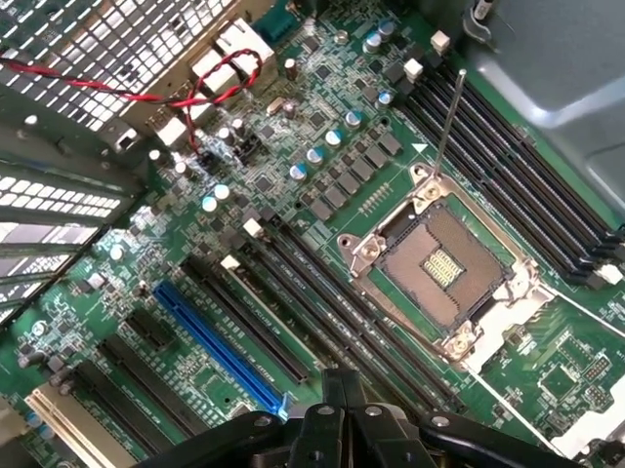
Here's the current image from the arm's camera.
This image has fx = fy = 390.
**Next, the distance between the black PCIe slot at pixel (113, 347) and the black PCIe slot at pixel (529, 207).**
23.4 cm

